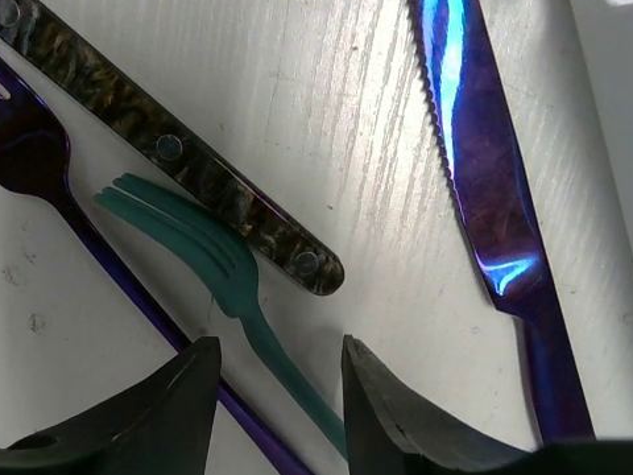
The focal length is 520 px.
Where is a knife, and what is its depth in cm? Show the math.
Position in the image: (468, 108)
Edge pixels: (460, 212), (529, 194)
Apparent size = √((529 − 460)² + (212 − 194)²) = 71 px
True size ≈ 2.0 cm
Distance from the camera = focal length × true size ÷ apparent size = 520 × 2.0 ÷ 71 = 14.6 cm
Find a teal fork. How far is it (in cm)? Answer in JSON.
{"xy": [219, 256], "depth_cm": 13.8}
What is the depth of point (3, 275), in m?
0.145
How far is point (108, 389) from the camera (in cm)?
15.9
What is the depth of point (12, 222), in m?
0.140
